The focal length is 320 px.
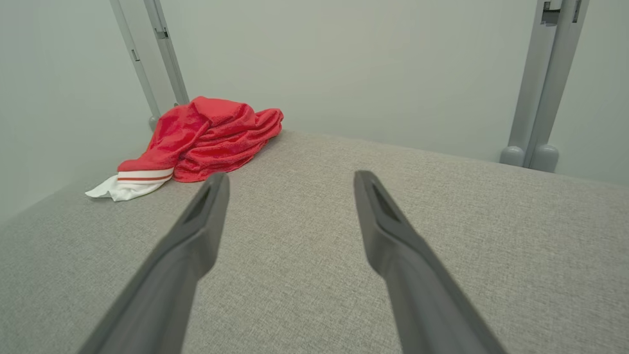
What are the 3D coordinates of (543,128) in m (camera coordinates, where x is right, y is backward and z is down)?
(0.420, -0.614, -0.089)

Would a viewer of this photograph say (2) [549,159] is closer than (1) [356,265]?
No

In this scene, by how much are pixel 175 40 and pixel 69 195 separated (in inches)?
26.73

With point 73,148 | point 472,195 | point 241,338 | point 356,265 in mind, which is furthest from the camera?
point 73,148

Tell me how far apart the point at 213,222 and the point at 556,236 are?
297 millimetres

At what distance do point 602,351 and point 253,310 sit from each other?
217 mm

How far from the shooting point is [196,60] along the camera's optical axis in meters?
0.915

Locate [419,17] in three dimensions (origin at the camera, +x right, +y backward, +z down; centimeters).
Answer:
(19.7, -59.4, -29.9)

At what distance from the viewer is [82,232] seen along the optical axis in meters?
0.336

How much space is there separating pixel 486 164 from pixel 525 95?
29.6 centimetres

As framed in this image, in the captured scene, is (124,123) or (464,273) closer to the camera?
(464,273)

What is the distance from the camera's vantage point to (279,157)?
426mm

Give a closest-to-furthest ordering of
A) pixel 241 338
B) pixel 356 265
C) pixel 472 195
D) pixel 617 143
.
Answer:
pixel 241 338 → pixel 356 265 → pixel 472 195 → pixel 617 143

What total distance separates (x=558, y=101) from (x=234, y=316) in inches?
25.23

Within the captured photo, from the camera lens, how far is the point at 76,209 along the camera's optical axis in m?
0.376

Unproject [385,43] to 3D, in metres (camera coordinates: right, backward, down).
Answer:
(0.144, -0.647, -0.273)

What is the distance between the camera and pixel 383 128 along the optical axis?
0.748 metres

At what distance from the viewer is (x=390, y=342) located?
212 mm

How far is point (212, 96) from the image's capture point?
3.146 feet

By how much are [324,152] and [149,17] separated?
0.806 metres

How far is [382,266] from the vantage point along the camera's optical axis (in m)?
0.086

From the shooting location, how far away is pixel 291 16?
70.5cm

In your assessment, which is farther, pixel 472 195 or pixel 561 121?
pixel 561 121
